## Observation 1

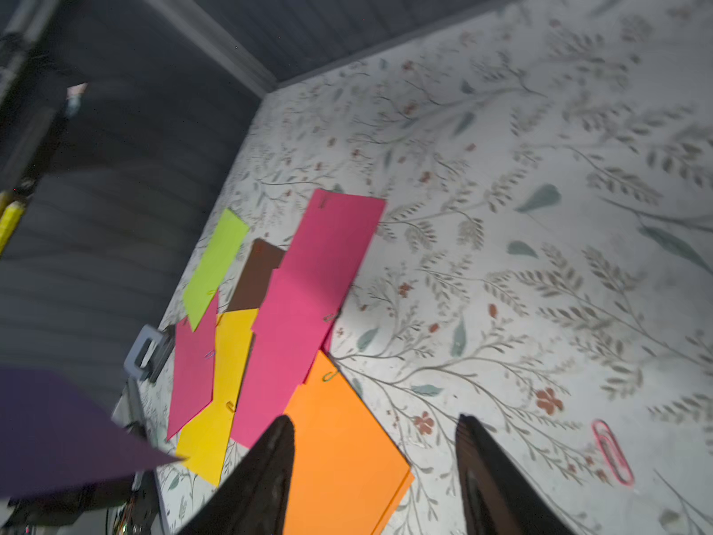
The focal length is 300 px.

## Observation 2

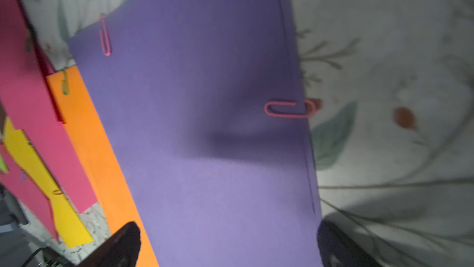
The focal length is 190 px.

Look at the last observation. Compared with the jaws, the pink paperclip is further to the left in the image.
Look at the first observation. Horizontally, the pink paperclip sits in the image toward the right.
